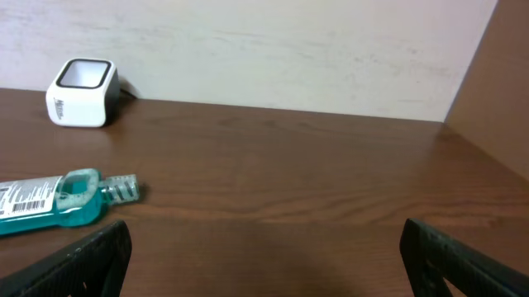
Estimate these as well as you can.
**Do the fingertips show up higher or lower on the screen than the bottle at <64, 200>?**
In the photo, the fingertips appear lower than the bottle at <64, 200>.

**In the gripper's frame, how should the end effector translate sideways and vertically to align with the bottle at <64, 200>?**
Go 196 mm to the left and 86 mm down.

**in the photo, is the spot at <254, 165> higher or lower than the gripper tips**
The spot at <254, 165> is higher in the photo.

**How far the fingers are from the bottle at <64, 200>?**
The gap is 257 mm.

